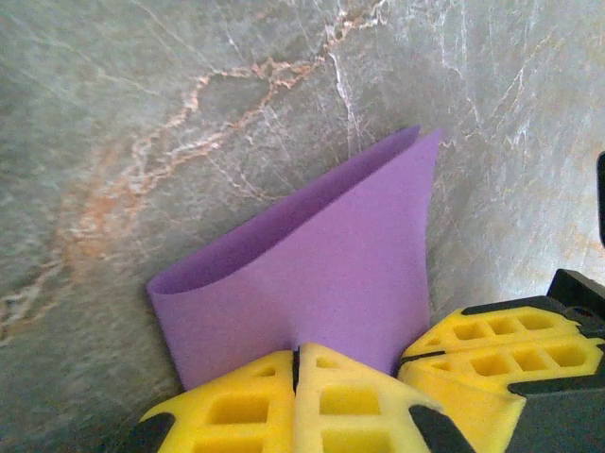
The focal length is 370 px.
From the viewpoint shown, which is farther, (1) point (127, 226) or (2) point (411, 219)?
(2) point (411, 219)

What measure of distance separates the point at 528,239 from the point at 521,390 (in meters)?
0.168

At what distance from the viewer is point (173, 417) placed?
6.1 cm

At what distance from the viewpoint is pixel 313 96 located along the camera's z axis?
0.083 metres

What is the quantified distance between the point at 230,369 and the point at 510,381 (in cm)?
8.9

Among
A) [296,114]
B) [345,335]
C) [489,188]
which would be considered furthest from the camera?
[489,188]

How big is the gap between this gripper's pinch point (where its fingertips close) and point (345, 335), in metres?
0.019

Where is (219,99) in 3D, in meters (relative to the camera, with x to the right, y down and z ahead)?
(-0.014, -0.023, 0.067)

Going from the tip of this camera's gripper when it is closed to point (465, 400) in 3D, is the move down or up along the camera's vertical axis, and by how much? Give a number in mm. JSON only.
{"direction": "down", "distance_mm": 20}

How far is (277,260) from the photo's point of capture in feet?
0.269

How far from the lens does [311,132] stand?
85mm

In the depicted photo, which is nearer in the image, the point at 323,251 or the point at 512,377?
the point at 323,251

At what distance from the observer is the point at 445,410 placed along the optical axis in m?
0.122

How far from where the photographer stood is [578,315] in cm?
14.2

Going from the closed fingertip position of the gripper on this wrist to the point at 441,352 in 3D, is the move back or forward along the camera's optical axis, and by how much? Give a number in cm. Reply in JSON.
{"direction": "forward", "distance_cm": 4.0}

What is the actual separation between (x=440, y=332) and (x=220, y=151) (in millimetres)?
116

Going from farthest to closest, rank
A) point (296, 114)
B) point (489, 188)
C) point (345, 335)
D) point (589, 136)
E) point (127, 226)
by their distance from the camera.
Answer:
point (589, 136) > point (489, 188) > point (345, 335) > point (296, 114) > point (127, 226)

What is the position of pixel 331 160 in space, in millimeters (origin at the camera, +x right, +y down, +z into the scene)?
(8, -16, 92)

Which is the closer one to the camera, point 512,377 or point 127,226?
point 127,226

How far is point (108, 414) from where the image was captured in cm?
6.3

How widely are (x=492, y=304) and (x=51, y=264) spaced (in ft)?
0.516

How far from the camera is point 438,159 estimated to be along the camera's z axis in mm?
132

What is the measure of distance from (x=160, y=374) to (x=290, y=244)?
0.037 m

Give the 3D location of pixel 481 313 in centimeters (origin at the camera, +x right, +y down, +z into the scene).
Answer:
(7.4, 3.5, 15.0)

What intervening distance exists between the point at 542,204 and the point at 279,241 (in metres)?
0.246

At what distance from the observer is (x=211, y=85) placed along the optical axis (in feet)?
0.214

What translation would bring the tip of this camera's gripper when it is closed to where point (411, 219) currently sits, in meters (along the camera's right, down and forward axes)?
(0.036, -0.037, 0.027)
